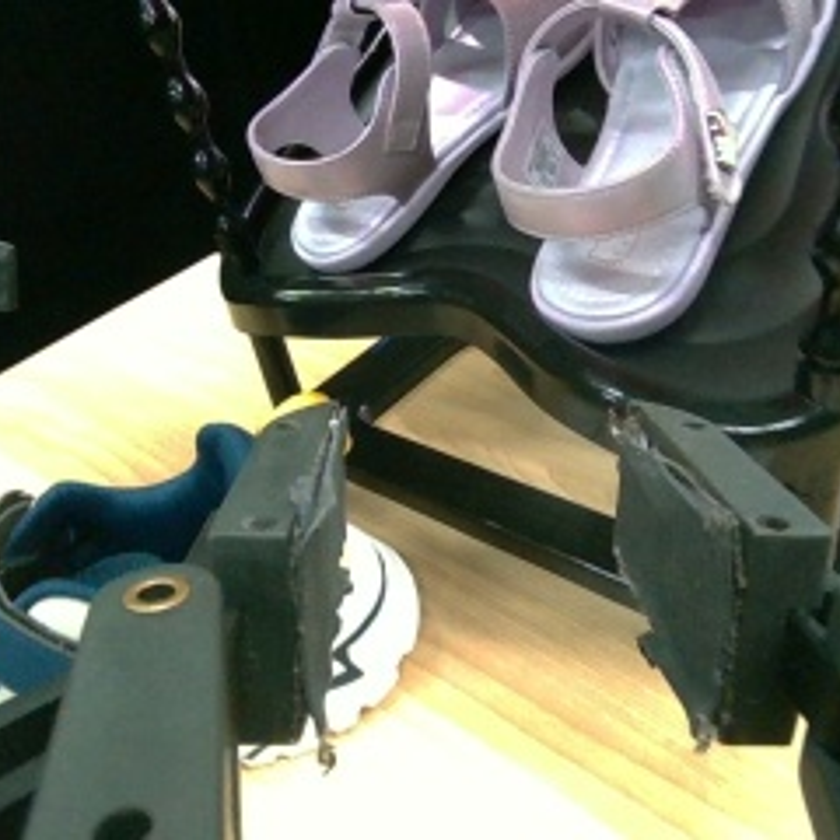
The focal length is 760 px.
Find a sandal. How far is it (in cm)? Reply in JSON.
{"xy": [659, 218], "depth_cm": 19.7}
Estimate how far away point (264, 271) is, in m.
0.328
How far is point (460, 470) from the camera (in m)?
0.341
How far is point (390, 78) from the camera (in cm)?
25.4
